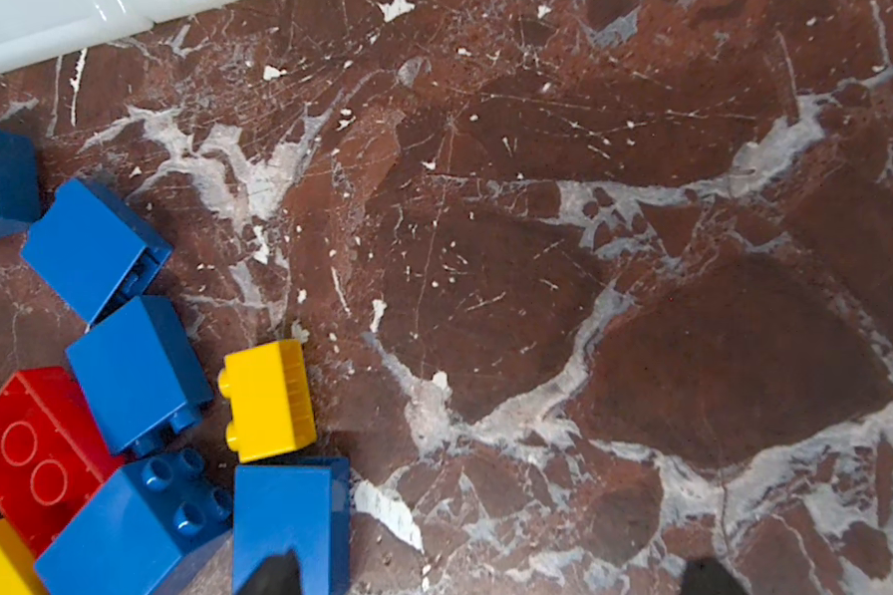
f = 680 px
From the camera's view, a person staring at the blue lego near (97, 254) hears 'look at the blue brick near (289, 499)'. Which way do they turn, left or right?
Right.

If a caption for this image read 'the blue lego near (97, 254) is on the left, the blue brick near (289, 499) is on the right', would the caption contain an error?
No.

